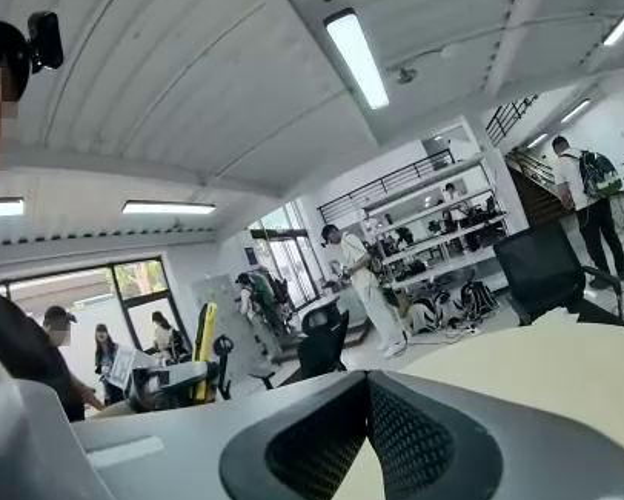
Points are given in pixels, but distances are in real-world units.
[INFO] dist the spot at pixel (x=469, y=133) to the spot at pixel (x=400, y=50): 1.88 meters.
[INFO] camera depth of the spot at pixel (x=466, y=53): 1.74 meters.
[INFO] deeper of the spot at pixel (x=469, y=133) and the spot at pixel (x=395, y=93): The spot at pixel (x=469, y=133).
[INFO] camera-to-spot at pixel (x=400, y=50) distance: 1.70 meters.
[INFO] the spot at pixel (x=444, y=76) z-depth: 2.15 meters.
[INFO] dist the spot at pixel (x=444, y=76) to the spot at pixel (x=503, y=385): 3.24 meters.
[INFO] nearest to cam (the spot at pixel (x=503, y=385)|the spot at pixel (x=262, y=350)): The spot at pixel (x=503, y=385).
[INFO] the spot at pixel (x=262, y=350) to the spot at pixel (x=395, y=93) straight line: 4.87 meters.
